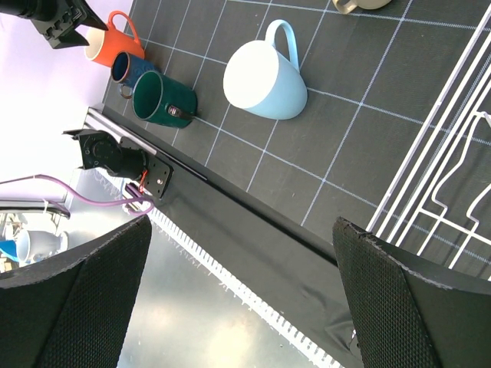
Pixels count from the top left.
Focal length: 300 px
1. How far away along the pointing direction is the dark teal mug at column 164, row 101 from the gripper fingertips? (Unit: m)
0.344 metres.
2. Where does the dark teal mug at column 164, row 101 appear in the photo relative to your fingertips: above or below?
Above.
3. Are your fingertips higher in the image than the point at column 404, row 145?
No.
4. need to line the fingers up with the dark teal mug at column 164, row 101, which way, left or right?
Left.
